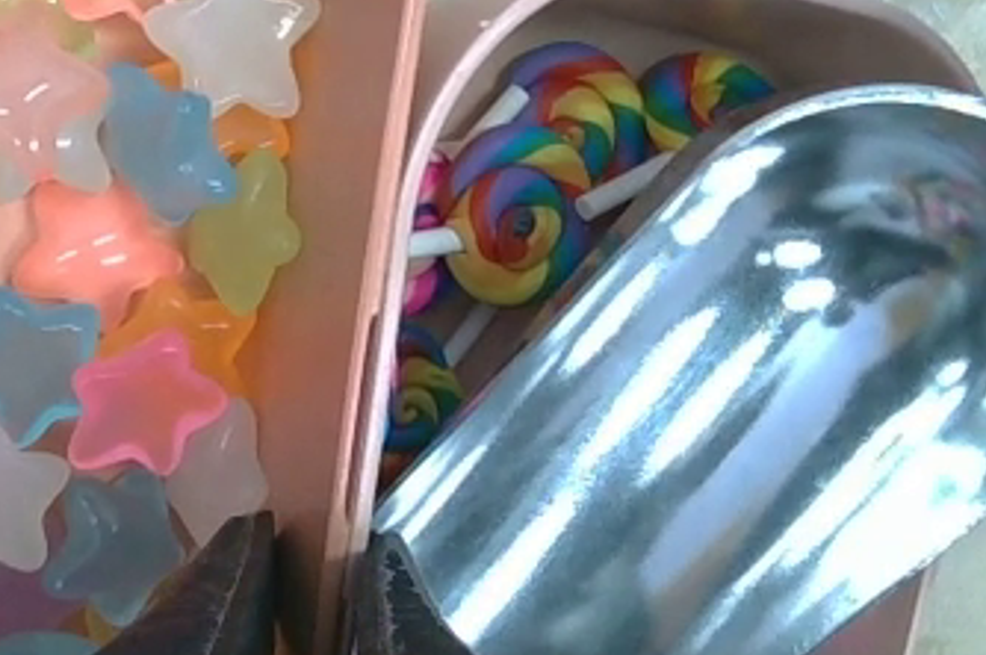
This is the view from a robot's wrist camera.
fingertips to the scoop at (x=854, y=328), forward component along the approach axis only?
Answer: 18 mm
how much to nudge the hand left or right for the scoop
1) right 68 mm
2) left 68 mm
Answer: 1
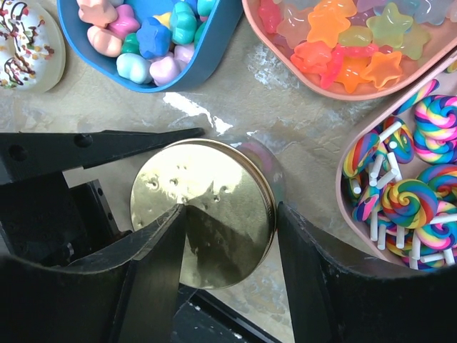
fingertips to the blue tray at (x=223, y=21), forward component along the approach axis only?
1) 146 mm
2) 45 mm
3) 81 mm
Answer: 3
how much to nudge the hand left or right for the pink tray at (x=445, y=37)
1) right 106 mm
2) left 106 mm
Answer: 1
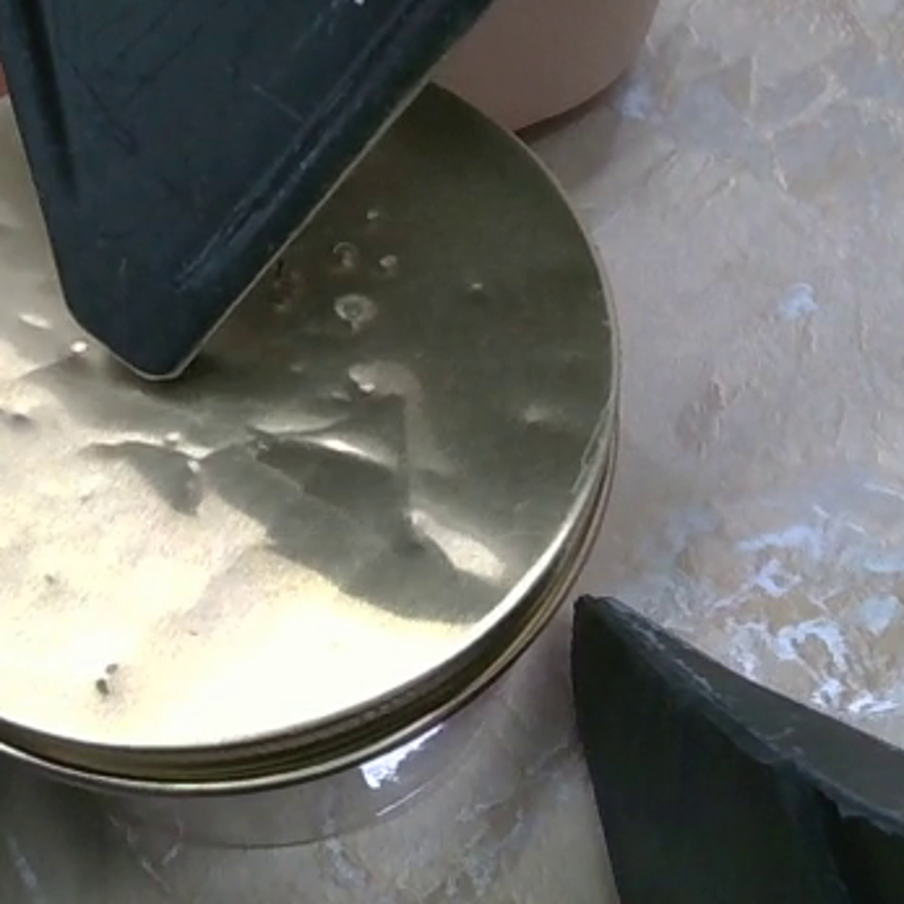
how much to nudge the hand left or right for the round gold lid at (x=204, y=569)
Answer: Left 3 mm
